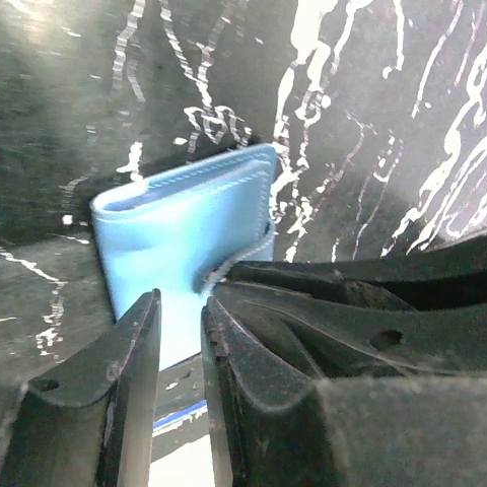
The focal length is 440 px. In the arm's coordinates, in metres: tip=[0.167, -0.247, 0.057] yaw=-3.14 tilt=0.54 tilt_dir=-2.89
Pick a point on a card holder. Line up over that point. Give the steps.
Card holder: at (182, 222)
Where the gripper would land: (135, 242)
Gap right in the image ≈ 0.020 m
Gap up in the image ≈ 0.004 m
Image right, in the arm's axes = (cos(yaw), sin(yaw)) = (cos(-3.14), sin(-3.14)) = (-1.000, -0.002)
Image up, in the arm's axes = (-sin(yaw), cos(yaw)) = (0.002, -1.000)
Move = gap right × image right + gap up × image up = 0.020 × (-1.000, -0.002) + 0.004 × (0.002, -1.000) = (-0.020, -0.004) m
Target = tip + move = (0.167, -0.247) + (-0.020, -0.004) = (0.147, -0.251) m
Distance to move = √((-0.020)² + (-0.004)²) = 0.02040 m
Already lined up (within 0.02 m)? 0.02040 ≥ 0.02, so no
